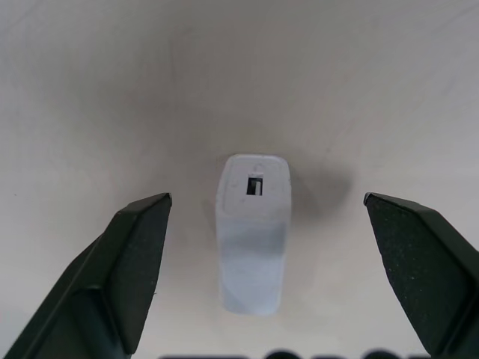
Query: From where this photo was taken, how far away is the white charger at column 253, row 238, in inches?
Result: 3.5 in.
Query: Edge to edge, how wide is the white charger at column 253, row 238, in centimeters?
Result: 2.2 cm.
